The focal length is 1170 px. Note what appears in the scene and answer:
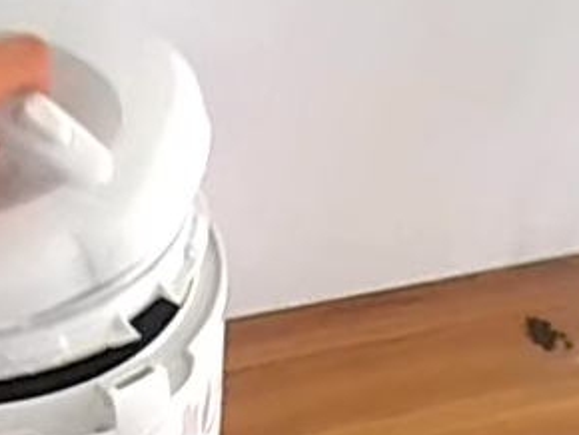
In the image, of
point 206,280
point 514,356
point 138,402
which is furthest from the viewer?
point 514,356

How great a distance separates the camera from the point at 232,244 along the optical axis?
75.6 cm

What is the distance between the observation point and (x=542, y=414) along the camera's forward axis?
0.695 metres

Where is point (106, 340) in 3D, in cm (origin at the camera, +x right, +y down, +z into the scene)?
(-7.1, 4.8, 45.2)

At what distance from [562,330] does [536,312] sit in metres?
0.022

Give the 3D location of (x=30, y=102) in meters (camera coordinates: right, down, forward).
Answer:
(-0.096, -0.043, 0.431)

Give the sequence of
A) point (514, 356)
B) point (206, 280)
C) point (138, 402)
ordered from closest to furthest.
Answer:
point (138, 402) → point (206, 280) → point (514, 356)

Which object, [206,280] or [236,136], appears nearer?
[206,280]

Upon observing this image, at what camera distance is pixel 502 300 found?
30.84 inches

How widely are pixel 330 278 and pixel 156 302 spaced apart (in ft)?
1.040

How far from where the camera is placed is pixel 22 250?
0.411 meters

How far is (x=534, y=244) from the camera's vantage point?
2.646 feet

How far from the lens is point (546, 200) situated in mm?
804

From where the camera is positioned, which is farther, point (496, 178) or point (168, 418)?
point (496, 178)

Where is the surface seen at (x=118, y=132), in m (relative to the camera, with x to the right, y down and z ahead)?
(-0.065, -0.032, 0.445)

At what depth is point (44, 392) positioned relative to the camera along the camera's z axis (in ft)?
1.412

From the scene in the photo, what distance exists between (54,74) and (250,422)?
0.903 ft

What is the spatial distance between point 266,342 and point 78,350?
0.294 m

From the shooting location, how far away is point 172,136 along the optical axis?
46.3 centimetres

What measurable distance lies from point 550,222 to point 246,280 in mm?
214

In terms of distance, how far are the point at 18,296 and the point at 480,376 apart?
382mm

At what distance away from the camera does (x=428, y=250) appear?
31.43 inches

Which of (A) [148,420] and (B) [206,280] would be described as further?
(B) [206,280]
